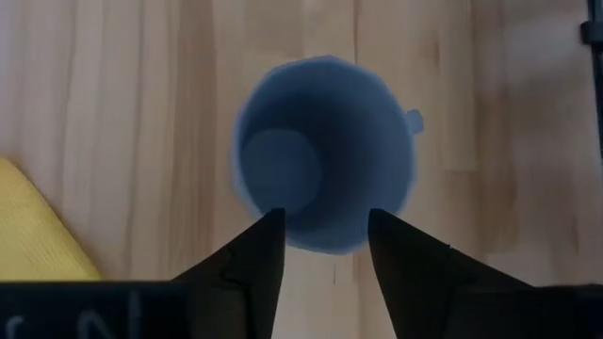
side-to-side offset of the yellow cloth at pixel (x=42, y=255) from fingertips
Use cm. 15.0 centimeters to the left
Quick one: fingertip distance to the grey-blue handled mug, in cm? 12.1 centimeters
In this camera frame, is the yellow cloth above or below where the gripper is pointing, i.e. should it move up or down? down
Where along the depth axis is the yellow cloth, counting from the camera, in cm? 16.2 centimeters
